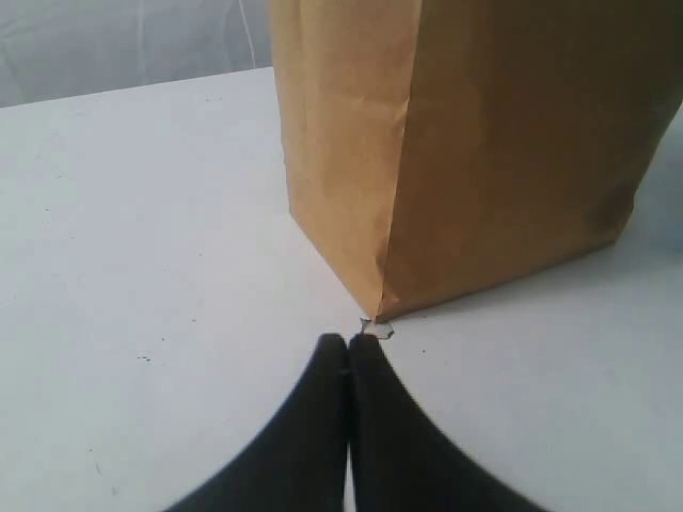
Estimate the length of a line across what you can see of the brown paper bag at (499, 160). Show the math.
Physical size ≈ 22.9 cm
Edge pixels: (286, 160), (650, 160)
Size in pixels = 650 − 286 = 364 px
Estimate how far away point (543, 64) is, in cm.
24.5
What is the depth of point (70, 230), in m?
0.419
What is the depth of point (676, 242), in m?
0.366
